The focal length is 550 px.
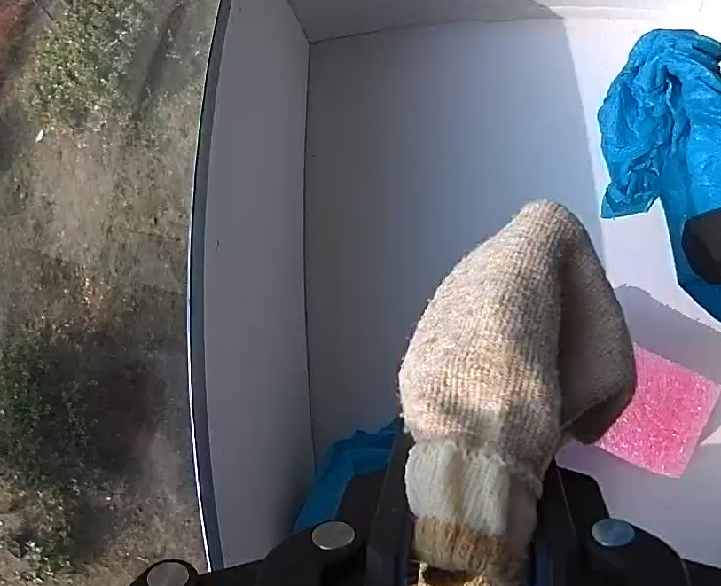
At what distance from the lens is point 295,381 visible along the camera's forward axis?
220 millimetres

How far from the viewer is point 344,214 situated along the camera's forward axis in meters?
0.243

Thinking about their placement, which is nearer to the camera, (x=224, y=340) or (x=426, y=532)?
(x=426, y=532)

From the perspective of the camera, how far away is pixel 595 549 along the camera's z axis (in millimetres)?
70

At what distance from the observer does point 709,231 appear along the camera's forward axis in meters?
0.110

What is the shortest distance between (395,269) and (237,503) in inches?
4.78

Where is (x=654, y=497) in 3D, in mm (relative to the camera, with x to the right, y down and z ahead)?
(122, 89, 195)

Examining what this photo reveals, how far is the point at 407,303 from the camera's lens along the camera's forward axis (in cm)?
23.1

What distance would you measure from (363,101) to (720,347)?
0.654ft

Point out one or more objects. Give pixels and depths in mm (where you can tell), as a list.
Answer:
- beige sock (518, 346): 88 mm
- blue cloth (349, 461)
- pink sponge (657, 421): 181 mm
- box (256, 186): 192 mm

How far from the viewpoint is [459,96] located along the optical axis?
0.238 metres

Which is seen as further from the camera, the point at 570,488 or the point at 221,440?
the point at 221,440

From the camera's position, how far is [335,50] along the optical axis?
0.839 feet

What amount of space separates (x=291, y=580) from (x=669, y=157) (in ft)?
0.451

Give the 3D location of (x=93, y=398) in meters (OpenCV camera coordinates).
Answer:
(-0.536, 0.202, 0.974)

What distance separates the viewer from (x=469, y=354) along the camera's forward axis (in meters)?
0.091

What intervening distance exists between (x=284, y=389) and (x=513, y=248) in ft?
0.425

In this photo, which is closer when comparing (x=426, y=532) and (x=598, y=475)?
(x=426, y=532)
